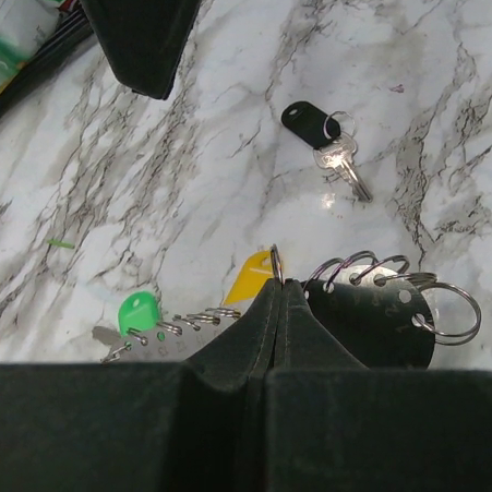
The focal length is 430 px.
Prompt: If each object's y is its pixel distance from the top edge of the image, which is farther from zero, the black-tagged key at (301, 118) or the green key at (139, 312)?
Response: The green key

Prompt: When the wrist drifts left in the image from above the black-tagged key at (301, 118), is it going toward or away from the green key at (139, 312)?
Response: Toward

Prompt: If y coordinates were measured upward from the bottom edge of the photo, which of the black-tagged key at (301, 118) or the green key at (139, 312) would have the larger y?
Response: The black-tagged key

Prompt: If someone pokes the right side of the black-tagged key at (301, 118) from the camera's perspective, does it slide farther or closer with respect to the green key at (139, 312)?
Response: Closer

